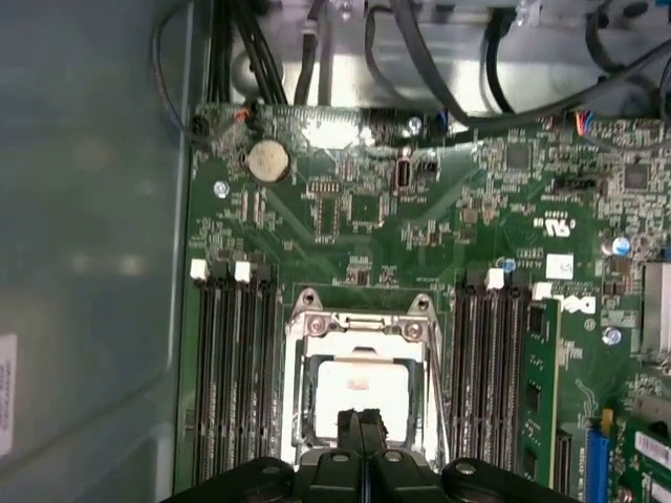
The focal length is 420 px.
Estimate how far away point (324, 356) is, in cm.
19.8
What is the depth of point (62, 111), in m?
0.120
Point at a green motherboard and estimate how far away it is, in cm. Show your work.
Location: (371, 210)
Edges: (184, 296), (643, 310)
Apparent size = √((643 - 184)² + (310 - 296)²) = 459 px
Real size ≈ 22.5 cm
Depth = focal length · real size / apparent size = 420 · 22.5 / 459 = 20.6 cm
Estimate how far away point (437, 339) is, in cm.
20.1
